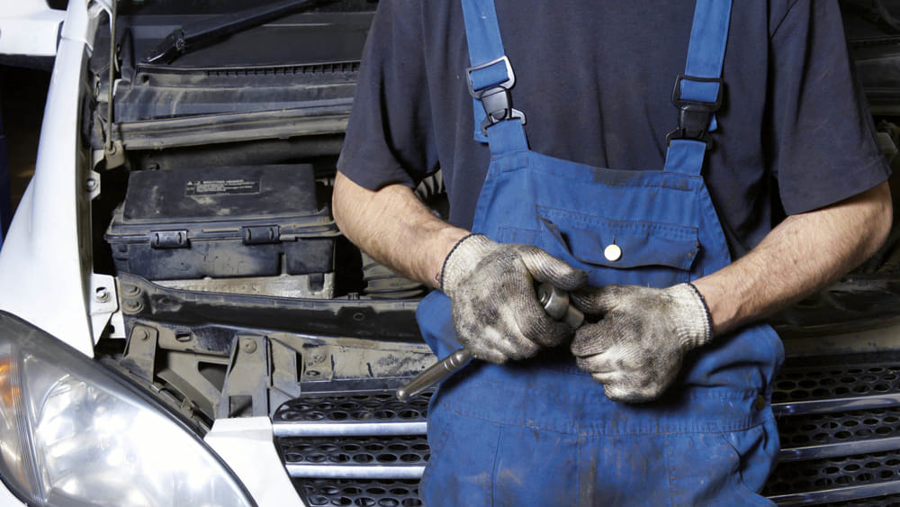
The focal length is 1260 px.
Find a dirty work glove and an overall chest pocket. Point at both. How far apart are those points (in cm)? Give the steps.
Dirty work glove: at (504, 297), depth ≈ 122.9 cm
Overall chest pocket: at (613, 248), depth ≈ 130.3 cm
Offset across the image ≈ 12.5 cm
Depth offset = 130.3 − 122.9 = 7.4 cm
Distance = √(offset across the image² + depth offset²) = √(12.5² + 7.4²) = 14.5 cm
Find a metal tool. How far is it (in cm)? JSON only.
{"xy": [463, 356], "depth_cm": 128.6}
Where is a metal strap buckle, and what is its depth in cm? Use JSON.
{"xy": [495, 95], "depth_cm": 134.9}
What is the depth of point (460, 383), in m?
1.342
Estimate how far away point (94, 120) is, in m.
1.715
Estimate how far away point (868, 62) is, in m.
1.892
